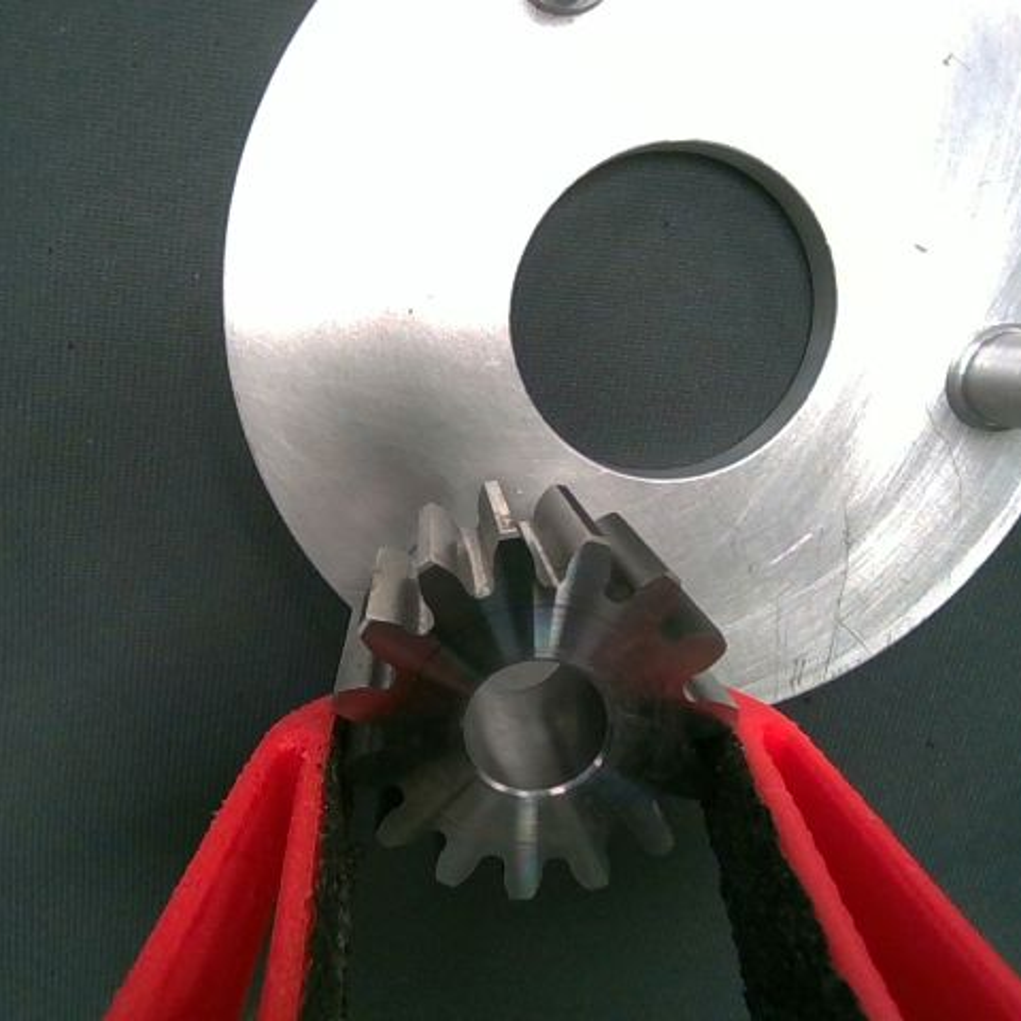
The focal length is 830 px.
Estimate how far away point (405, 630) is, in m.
0.081
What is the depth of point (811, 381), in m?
0.125
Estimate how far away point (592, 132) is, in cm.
11.3
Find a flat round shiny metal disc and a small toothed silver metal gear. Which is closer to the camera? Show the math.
Flat round shiny metal disc: at (398, 362), depth ≈ 12.0 cm
Small toothed silver metal gear: at (530, 690), depth ≈ 9.1 cm
Comparison: 9.1 < 12.0
Answer: small toothed silver metal gear
